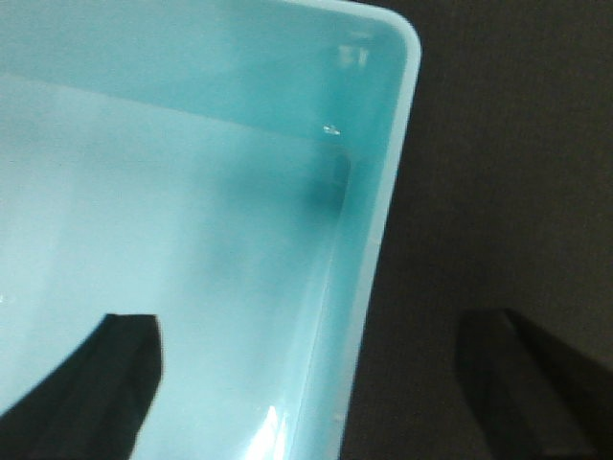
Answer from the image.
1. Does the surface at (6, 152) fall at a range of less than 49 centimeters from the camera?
yes
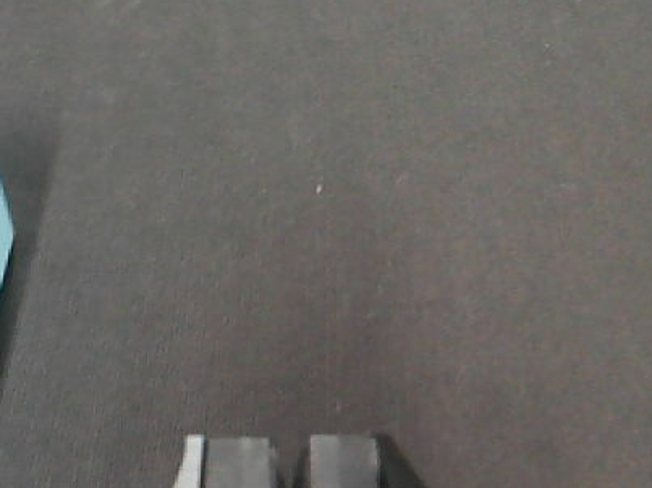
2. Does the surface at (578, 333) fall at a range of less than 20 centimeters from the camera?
no
